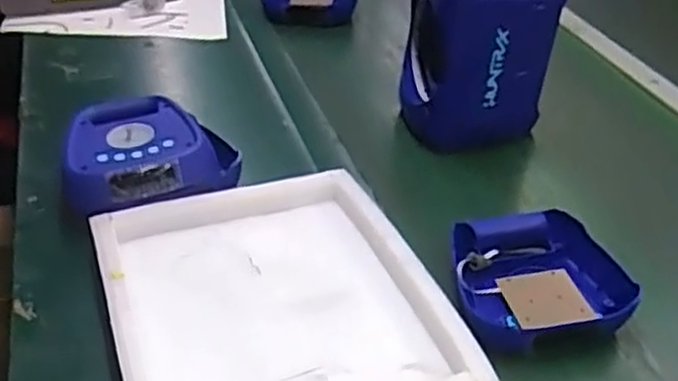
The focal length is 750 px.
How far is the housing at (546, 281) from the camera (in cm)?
75.1
